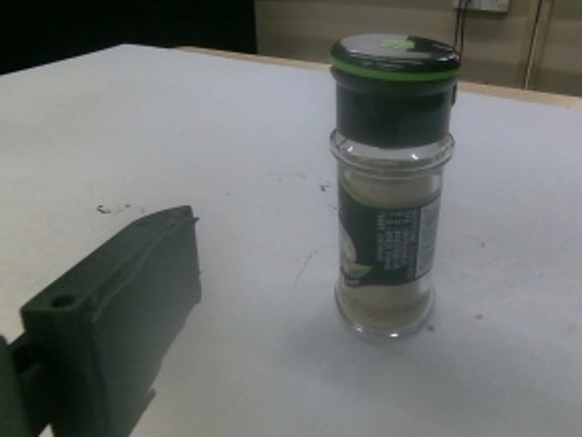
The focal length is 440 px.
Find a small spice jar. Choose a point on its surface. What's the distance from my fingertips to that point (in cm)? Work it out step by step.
Where the fingertips would meet: pixel (390, 220), depth: about 11.2 cm
Small spice jar: pixel (393, 69), depth: about 12.2 cm
Forward = object depth - fingertip depth = 12.2 - 11.2 = 1.0 cm
Right of the fingertips: about 0.2 cm
Down from the fingertips: about -4.1 cm
Total distance = sqrt(forward^2 + right^2 + down^2) = sqrt(1.0^2 + 0.2^2 + (-4.1)^2) = 4.2 cm
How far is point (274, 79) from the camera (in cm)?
47.5
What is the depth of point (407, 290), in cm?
16.2
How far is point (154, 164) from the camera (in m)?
0.304
